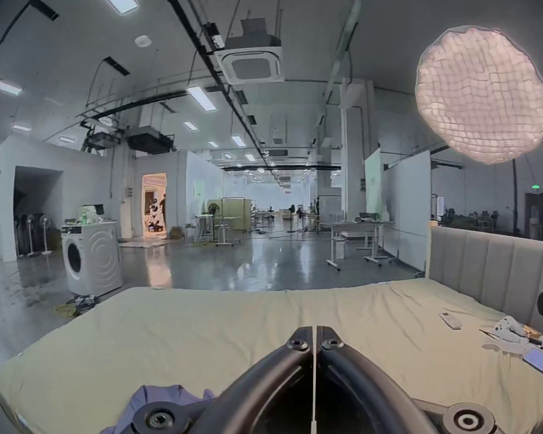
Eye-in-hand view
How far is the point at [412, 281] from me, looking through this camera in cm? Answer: Approximately 116 cm.
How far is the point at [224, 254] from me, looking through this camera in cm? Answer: Approximately 491 cm.
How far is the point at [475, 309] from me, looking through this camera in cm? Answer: Approximately 65 cm.
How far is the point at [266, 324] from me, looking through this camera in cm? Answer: Approximately 84 cm.
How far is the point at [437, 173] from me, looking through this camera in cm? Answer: Approximately 808 cm.
